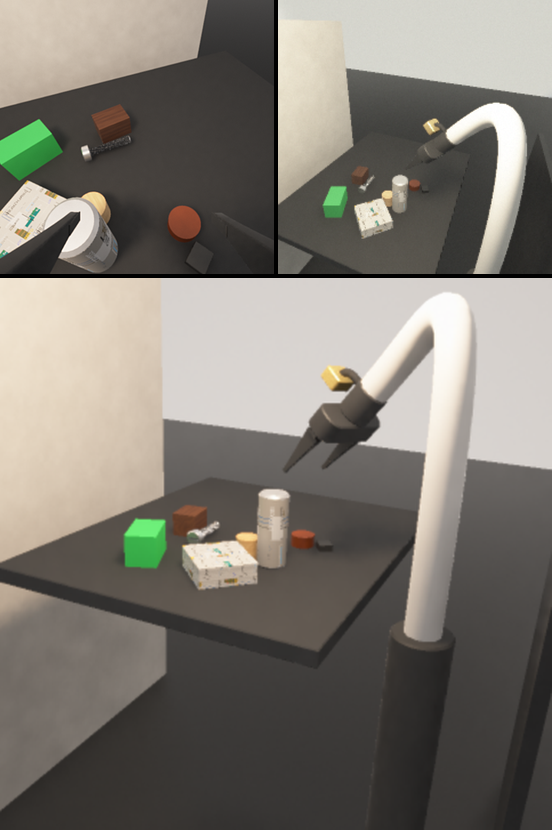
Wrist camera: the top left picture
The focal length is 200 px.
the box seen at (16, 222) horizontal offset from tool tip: 0.176 metres to the left
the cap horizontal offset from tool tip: 0.062 metres to the right
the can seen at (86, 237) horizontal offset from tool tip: 0.050 metres to the left
